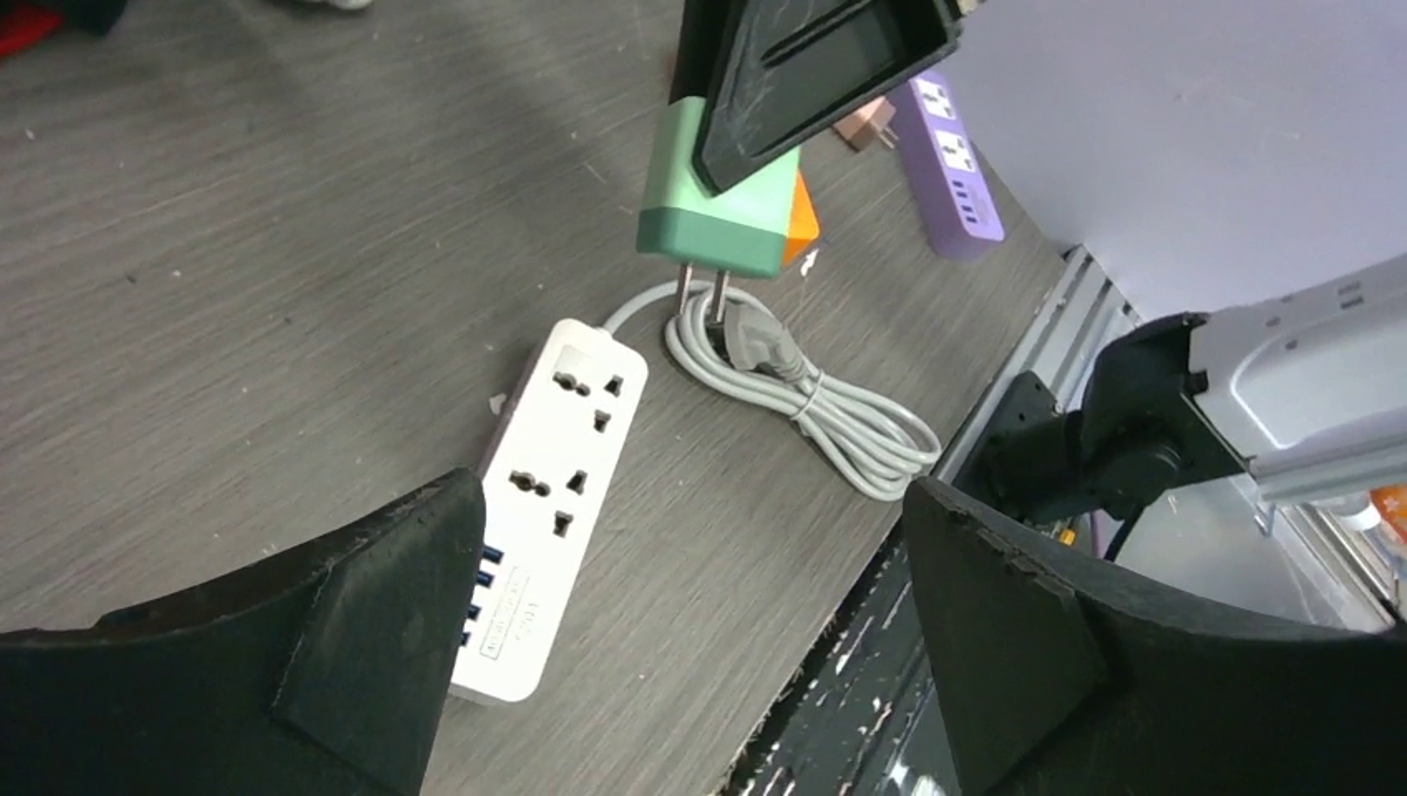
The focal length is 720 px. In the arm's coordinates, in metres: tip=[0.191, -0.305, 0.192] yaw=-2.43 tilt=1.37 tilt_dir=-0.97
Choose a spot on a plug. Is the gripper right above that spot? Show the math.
Plug: at (871, 131)
Going straight down, the gripper lands at: (494, 606)
Gap right in the image ≈ 0.227 m
Gap up in the image ≈ 0.363 m
Image right, in the arm's axes = (cos(yaw), sin(yaw)) = (cos(-2.43), sin(-2.43)) = (-0.757, -0.653)
Image up, in the arm's axes = (-sin(yaw), cos(yaw)) = (0.653, -0.757)
Move = gap right · image right + gap up · image up = 0.227 · (-0.757, -0.653) + 0.363 · (0.653, -0.757) = (0.065, -0.423) m
New position = tip + move = (0.191, -0.305) + (0.065, -0.423) = (0.256, -0.728) m
Distance to move = √(0.065² + (-0.423)²) = 0.428 m
Lined up (within 0.02 m)? 0.428 ≥ 0.02, so no
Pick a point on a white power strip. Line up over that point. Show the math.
White power strip: at (569, 413)
Going straight down, the gripper lands at: (494, 606)
Gap right in the image ≈ 0.021 m
Gap up in the image ≈ 0.082 m
Image right, in the arm's axes = (cos(yaw), sin(yaw)) = (cos(-2.43), sin(-2.43)) = (-0.757, -0.653)
Image up, in the arm's axes = (-sin(yaw), cos(yaw)) = (0.653, -0.757)
Move = gap right · image right + gap up · image up = 0.021 · (-0.757, -0.653) + 0.082 · (0.653, -0.757) = (0.038, -0.076) m
New position = tip + move = (0.191, -0.305) + (0.038, -0.076) = (0.229, -0.381) m
Distance to move = √(0.038² + (-0.076)²) = 0.085 m
Lined up already (within 0.02 m)? 0.085 ≥ 0.02, so no
